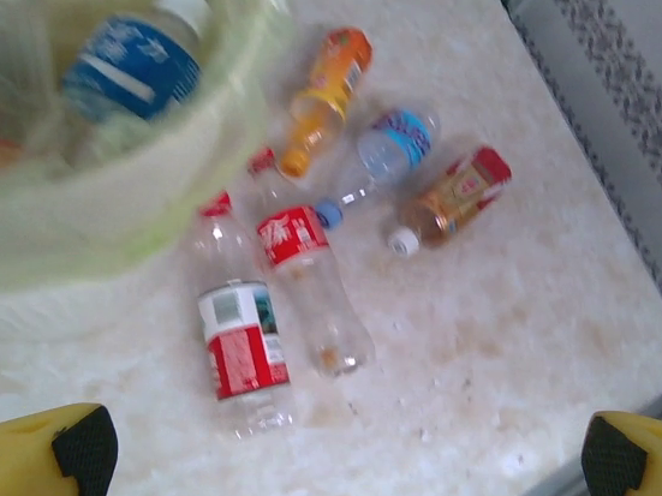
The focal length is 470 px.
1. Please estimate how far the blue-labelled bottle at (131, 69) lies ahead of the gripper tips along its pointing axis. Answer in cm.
About 18.2 cm.
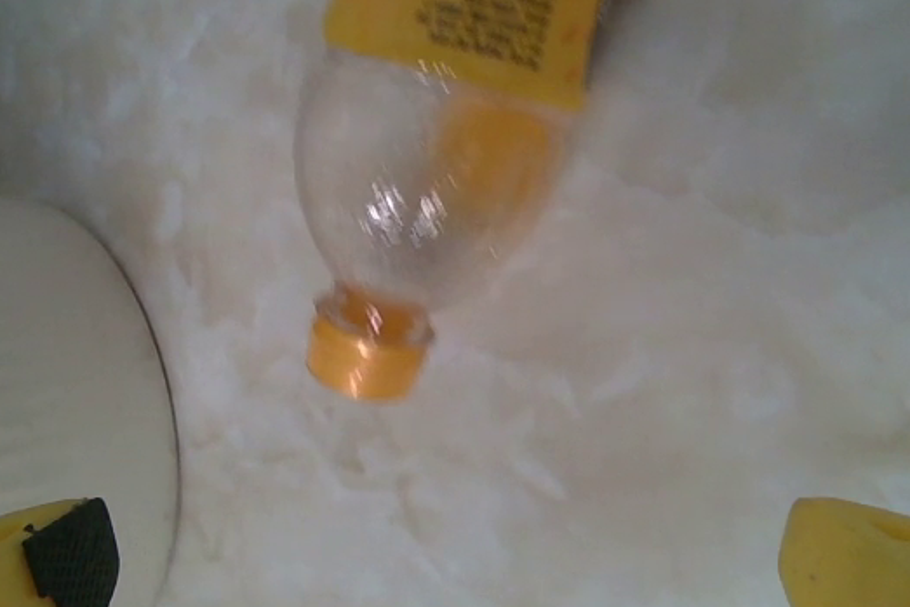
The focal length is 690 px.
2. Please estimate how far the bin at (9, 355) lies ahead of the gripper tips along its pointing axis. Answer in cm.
About 12.4 cm.
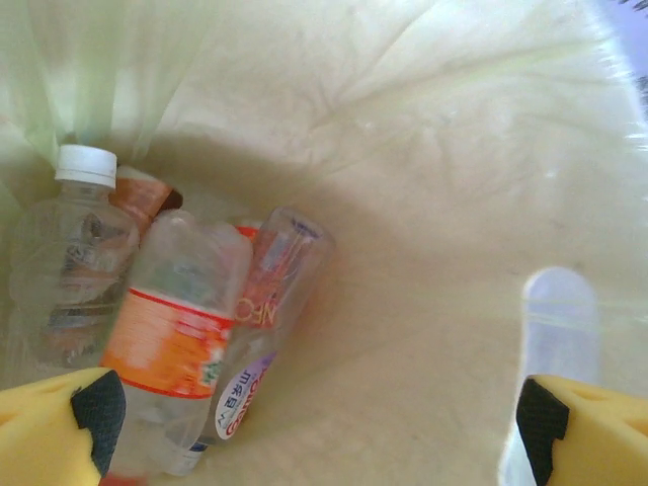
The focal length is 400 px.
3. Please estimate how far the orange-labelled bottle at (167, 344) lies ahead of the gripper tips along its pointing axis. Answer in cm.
About 8.8 cm.
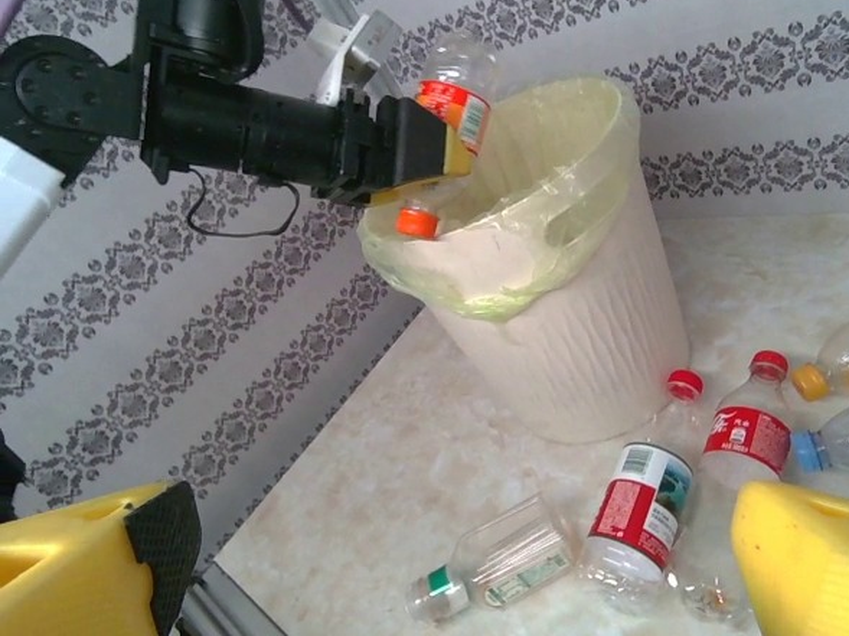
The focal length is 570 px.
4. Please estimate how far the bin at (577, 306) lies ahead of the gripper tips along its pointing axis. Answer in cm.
About 35.5 cm.
